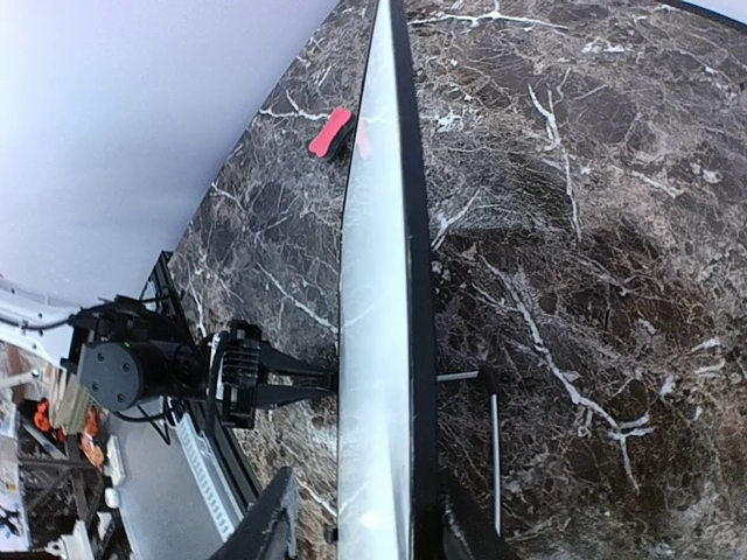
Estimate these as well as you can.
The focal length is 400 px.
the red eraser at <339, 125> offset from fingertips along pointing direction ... 444 millimeters.
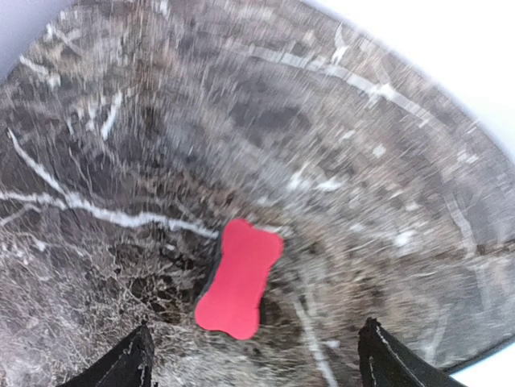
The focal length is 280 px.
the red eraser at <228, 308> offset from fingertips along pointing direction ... 52 millimeters.
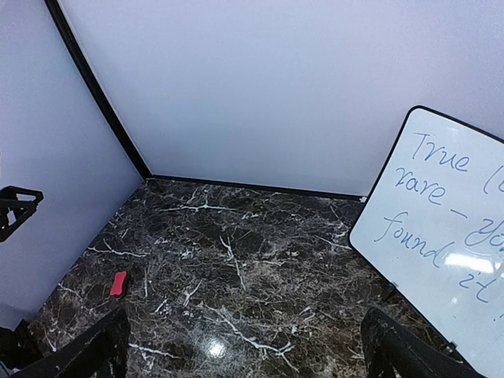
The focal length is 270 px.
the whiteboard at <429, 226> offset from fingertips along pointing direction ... 236 millimeters.
